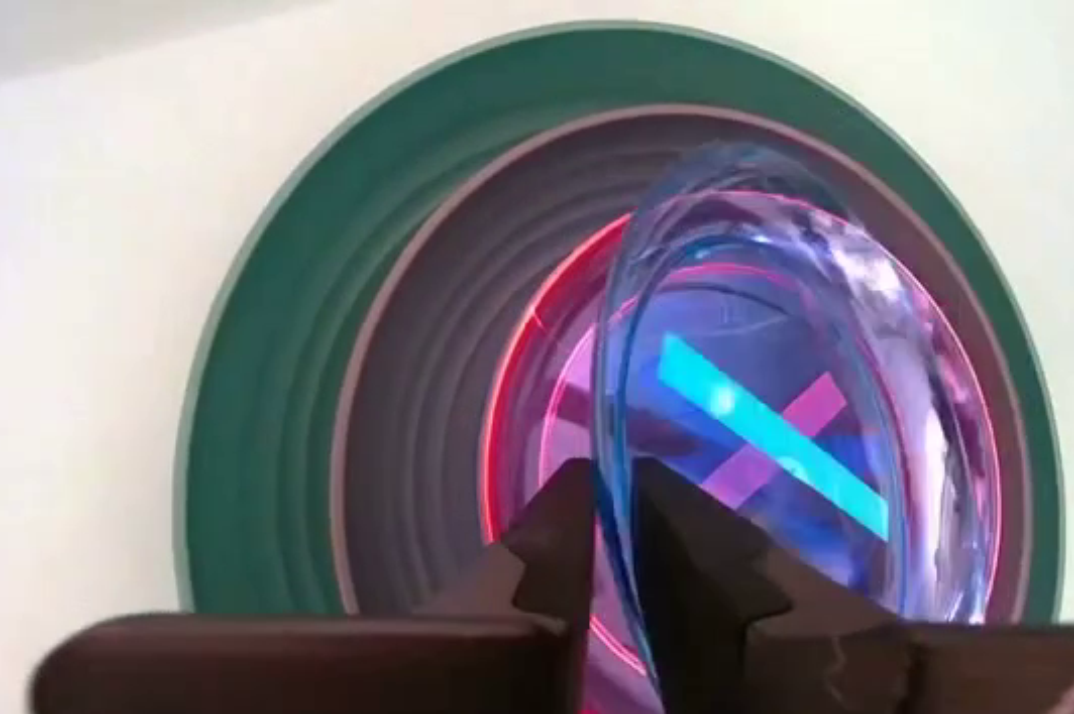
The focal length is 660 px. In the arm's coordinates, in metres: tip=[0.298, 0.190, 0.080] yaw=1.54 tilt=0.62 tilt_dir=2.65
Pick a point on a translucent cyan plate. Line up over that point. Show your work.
Translucent cyan plate: at (735, 349)
Where the gripper would land: (495, 489)
Offset right in the picture ≈ 0.033 m
Offset up in the picture ≈ 0.027 m
Picture right, in the arm's axes = (cos(yaw), sin(yaw)) = (cos(1.54), sin(1.54)) = (0.031, 1.000)
Picture up, in the arm's axes = (-sin(yaw), cos(yaw)) = (-1.000, 0.031)
Move = offset right · picture right + offset up · picture up = 0.033 · (0.031, 1.000) + 0.027 · (-1.000, 0.031) = (-0.026, 0.034) m
Goal = tip + move = (0.298, 0.190) + (-0.026, 0.034) = (0.272, 0.224) m
Distance to move = √((-0.026)² + 0.034²) = 0.043 m
Lined up before moving (within 0.02 m)? 0.043 ≥ 0.02, so no
